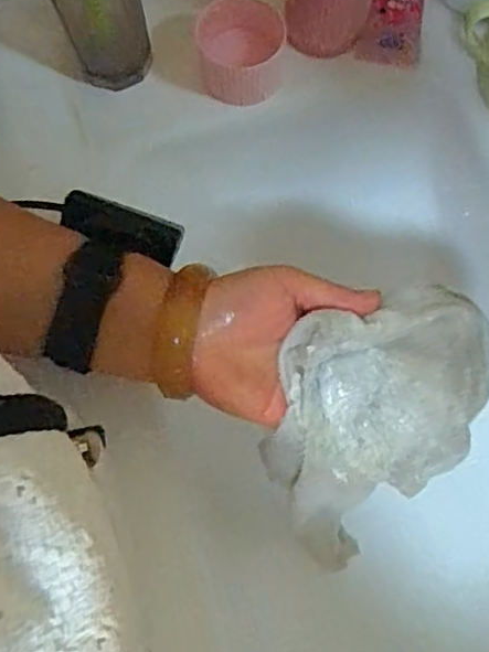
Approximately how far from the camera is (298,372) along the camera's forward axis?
1.210ft

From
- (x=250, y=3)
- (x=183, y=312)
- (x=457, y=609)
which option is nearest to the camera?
(x=183, y=312)

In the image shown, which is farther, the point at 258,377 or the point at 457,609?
the point at 457,609

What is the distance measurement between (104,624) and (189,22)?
42.2 centimetres

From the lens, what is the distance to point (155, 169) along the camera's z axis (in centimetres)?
49.1

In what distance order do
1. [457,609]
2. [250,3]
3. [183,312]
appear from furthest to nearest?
1. [457,609]
2. [250,3]
3. [183,312]

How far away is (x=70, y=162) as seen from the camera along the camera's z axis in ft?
1.57

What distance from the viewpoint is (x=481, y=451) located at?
0.50 meters

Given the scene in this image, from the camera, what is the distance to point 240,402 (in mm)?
370

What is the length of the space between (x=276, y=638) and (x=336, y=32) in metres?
0.43

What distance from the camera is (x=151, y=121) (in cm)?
47.3

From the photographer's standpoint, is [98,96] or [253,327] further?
[98,96]

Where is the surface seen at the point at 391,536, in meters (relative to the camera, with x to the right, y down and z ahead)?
(0.109, 0.152, 0.513)

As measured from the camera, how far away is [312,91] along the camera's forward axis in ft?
1.56

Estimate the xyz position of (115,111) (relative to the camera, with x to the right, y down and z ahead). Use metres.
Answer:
(-0.095, -0.158, 0.473)

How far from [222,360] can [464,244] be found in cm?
26.1

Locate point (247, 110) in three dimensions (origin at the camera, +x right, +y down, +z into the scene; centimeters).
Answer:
(0.2, -16.0, 47.4)

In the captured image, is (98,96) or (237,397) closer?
(237,397)

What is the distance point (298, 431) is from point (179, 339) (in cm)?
8.3

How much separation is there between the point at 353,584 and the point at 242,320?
256mm

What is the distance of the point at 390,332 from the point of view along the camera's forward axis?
0.36 metres

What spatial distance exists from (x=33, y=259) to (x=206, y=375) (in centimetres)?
10.7

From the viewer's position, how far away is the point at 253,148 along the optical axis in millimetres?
496
